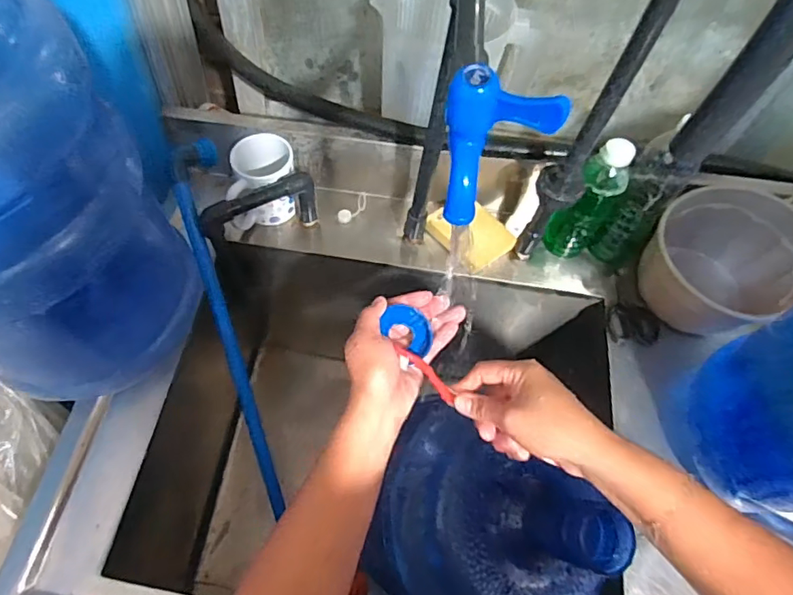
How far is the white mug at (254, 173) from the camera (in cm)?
69.9
